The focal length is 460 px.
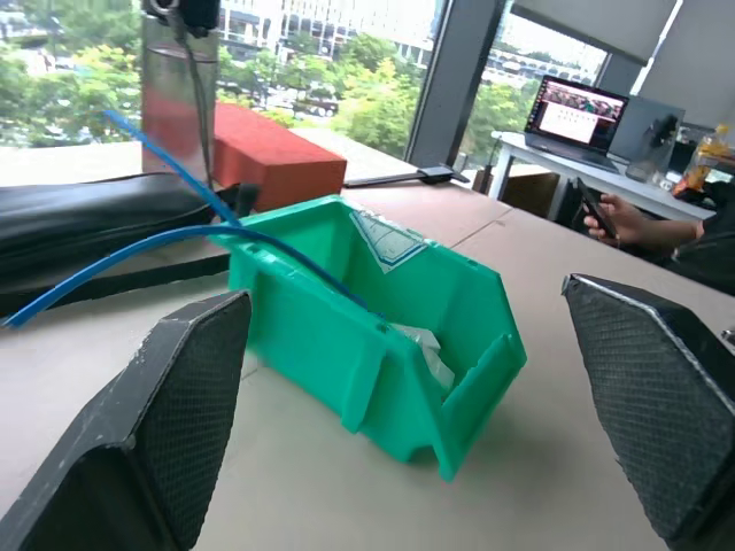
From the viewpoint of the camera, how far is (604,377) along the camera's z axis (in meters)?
0.085

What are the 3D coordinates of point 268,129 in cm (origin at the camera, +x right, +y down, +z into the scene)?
(-12.3, -18.4, 56.3)

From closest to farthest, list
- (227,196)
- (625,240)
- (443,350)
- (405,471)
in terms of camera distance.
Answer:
(405,471), (443,350), (227,196), (625,240)

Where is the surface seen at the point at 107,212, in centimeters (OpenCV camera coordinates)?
(-19.9, -4.9, 34.5)

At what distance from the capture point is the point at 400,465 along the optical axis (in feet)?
0.827

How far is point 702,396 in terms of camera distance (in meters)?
0.061

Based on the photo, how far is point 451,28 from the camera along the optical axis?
2.873 feet

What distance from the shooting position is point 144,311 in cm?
31.3

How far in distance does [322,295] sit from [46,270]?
207mm

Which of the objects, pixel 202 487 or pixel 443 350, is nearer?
pixel 202 487

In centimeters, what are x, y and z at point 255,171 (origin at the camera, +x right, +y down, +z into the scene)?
(-11.1, -10.5, 45.1)

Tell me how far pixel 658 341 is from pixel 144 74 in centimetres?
44.3

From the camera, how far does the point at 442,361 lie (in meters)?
0.311

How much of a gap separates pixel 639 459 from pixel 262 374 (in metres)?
0.244

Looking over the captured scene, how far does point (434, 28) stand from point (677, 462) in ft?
3.177

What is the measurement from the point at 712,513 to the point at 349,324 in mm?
170

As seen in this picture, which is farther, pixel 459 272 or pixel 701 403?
pixel 459 272

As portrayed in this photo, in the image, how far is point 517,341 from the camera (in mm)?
285

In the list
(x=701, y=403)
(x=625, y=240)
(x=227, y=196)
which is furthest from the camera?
(x=625, y=240)

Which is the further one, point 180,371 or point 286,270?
point 286,270

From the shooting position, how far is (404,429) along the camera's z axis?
0.781ft

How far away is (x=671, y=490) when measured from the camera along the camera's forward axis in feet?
0.219
